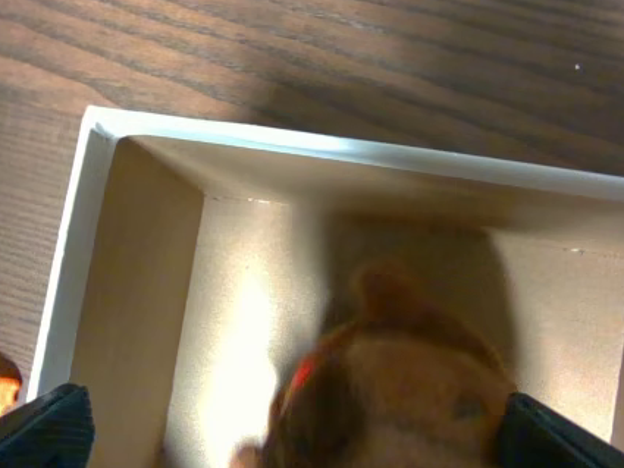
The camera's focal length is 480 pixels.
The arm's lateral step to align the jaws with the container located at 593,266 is 125 millimeters to the right.
